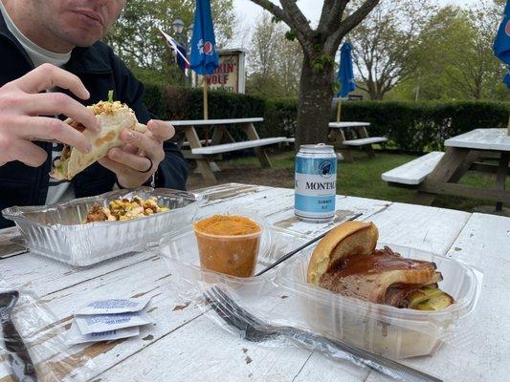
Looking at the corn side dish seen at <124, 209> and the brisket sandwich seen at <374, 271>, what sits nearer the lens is the brisket sandwich.
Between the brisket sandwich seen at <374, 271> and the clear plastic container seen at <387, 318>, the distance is 47 millimeters.
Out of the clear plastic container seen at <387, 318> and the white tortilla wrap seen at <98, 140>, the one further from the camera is the white tortilla wrap.
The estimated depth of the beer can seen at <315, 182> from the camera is 827 millimeters.
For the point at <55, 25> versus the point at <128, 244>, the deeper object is the point at <55, 25>.
